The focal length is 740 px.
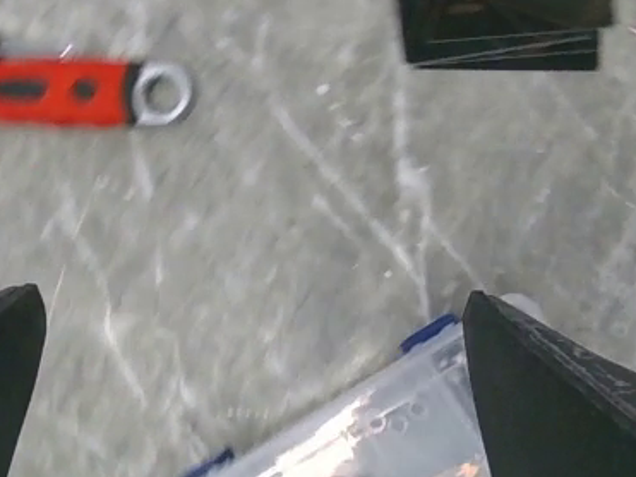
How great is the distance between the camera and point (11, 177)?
38.7 centimetres

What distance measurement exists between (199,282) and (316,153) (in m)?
0.086

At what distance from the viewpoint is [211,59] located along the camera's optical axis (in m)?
0.374

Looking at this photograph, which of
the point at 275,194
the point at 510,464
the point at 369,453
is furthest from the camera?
the point at 275,194

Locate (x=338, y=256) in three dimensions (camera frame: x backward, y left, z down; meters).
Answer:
(-0.358, -0.009, 0.008)

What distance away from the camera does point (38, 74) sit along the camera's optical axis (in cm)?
37.2

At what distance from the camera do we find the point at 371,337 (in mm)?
353

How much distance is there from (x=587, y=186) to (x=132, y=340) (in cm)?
23.0

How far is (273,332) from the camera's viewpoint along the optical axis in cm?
36.0

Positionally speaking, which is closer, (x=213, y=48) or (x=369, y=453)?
(x=369, y=453)

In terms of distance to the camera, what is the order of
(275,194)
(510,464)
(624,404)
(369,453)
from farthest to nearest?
(275,194) > (369,453) > (510,464) > (624,404)

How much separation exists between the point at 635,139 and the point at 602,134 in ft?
0.046

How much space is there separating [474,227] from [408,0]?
113mm

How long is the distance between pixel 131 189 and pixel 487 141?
179 mm

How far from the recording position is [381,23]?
1.186 feet

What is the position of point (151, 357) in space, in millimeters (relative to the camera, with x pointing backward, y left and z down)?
(-369, 84, 60)

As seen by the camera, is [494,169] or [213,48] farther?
[213,48]

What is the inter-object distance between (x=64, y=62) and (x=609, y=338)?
0.295 m

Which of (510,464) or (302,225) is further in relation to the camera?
(302,225)

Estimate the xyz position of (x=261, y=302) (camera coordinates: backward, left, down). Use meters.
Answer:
(-0.362, 0.028, 0.031)

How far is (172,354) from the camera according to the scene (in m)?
0.368

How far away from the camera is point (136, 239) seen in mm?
374

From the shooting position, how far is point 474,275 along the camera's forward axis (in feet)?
1.139
